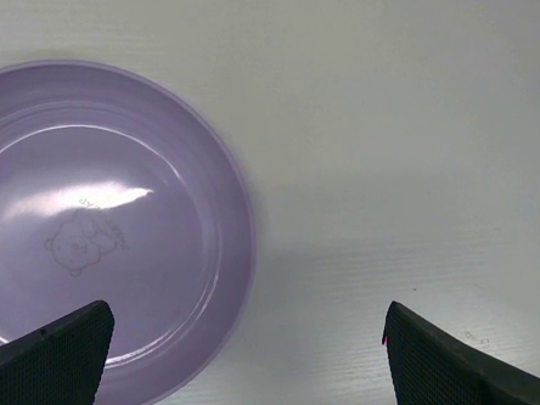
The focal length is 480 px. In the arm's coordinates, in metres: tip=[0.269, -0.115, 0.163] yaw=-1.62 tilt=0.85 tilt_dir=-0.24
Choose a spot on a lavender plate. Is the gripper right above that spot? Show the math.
Lavender plate: at (58, 185)
Where the gripper would land: (203, 269)
Error right in the picture ≈ -0.085 m
Error up in the picture ≈ 0.049 m
Picture right, in the arm's axes = (cos(yaw), sin(yaw)) = (cos(-1.62), sin(-1.62)) = (-0.049, -0.999)
Picture up, in the arm's axes = (-sin(yaw), cos(yaw)) = (0.999, -0.049)
Move = error right · picture right + error up · picture up = -0.085 · (-0.049, -0.999) + 0.049 · (0.999, -0.049) = (0.053, 0.083) m
New position = tip + move = (0.269, -0.115) + (0.053, 0.083) = (0.322, -0.032) m
Length of the move = √(0.053² + 0.083²) = 0.098 m
Lined up (within 0.02 m)? 0.098 ≥ 0.02, so no
